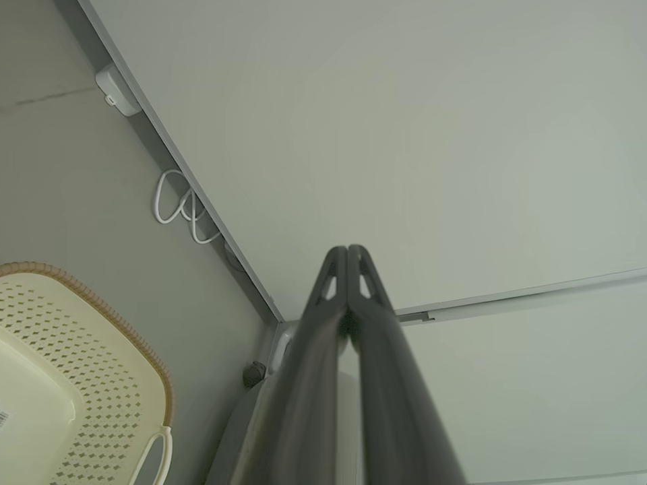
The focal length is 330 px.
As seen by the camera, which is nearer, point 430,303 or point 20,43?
point 20,43

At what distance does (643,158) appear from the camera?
0.571m

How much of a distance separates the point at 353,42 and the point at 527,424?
1.338m

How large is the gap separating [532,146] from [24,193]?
85.8 centimetres

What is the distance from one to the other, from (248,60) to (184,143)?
226 mm

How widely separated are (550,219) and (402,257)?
0.345 meters

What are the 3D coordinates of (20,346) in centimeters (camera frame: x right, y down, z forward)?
(-38.3, 13.2, 44.1)

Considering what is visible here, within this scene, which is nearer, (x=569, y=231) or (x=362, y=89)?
(x=362, y=89)

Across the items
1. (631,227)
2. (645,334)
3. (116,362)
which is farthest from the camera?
(645,334)

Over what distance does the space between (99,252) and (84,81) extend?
324 mm

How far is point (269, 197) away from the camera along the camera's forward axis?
0.754 metres

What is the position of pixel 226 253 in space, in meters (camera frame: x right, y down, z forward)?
(-0.264, 0.030, 0.936)

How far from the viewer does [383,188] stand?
27.64 inches

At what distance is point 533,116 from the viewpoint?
0.566 meters

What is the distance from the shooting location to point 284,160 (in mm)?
696

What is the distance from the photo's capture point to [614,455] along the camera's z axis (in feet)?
3.802

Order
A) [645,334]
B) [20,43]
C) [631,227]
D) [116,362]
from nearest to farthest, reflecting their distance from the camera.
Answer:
[116,362] < [20,43] < [631,227] < [645,334]

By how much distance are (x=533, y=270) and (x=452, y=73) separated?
52.2 cm

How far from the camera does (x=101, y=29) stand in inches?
23.48

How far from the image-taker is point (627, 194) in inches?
24.36

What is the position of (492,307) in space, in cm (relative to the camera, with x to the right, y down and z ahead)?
(46.6, 18.0, 86.9)

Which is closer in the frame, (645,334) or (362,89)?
(362,89)

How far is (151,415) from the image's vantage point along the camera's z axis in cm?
47.0
